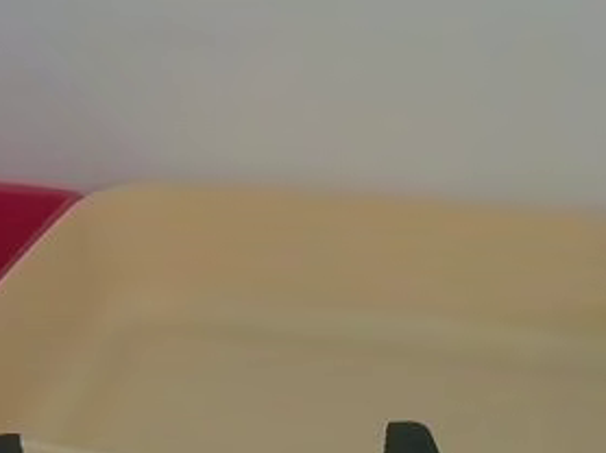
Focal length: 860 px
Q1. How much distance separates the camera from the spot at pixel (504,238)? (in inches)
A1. 18.9 in

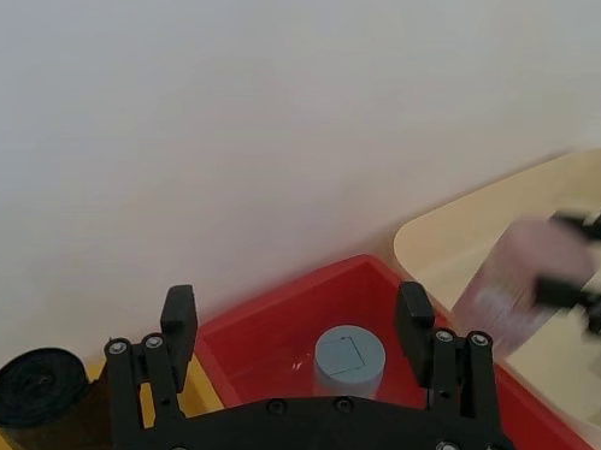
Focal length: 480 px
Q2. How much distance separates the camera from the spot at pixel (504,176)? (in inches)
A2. 21.4 in

